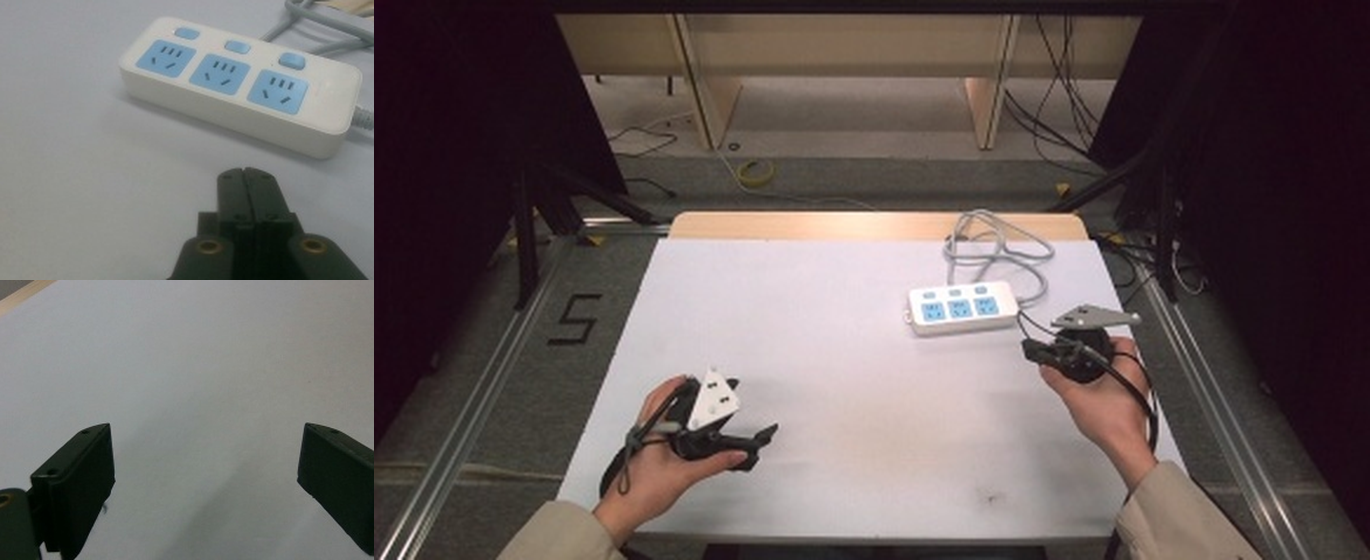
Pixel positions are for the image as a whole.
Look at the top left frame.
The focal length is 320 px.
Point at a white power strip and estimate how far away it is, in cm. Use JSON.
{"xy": [242, 82], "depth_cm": 21.6}
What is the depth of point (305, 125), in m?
0.198
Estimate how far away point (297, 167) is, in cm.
21.5
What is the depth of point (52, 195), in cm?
20.1
